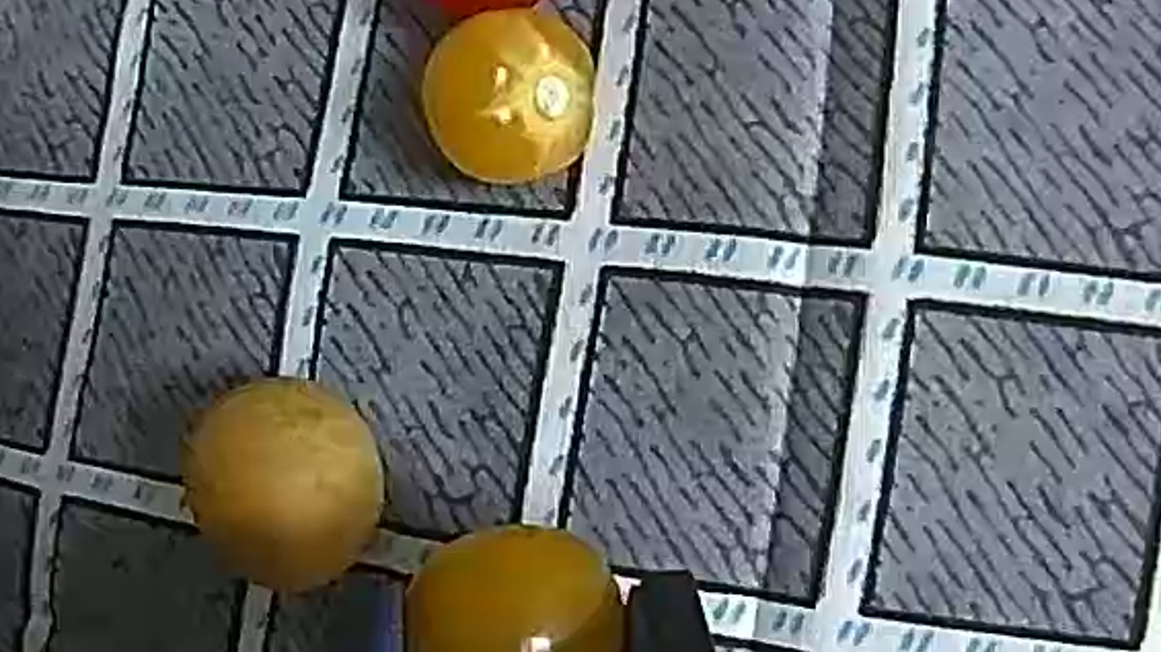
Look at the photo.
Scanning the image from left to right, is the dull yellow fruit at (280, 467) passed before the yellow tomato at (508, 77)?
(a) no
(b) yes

b

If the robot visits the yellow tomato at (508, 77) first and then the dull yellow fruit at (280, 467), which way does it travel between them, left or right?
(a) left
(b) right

a

